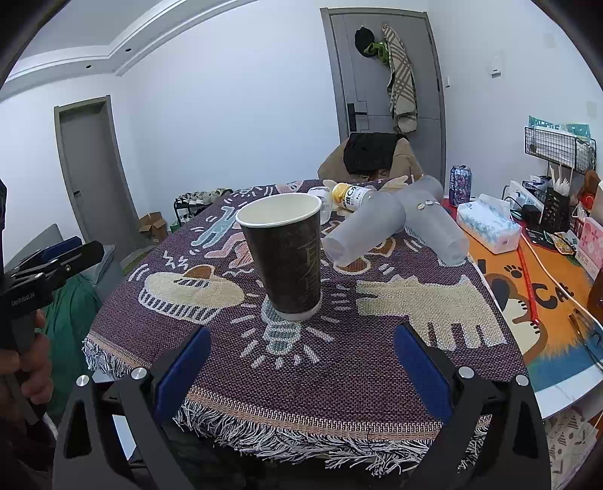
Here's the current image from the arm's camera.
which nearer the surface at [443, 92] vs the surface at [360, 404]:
The surface at [360, 404]
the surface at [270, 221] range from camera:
25 cm
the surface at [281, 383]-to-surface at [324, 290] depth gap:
11 cm
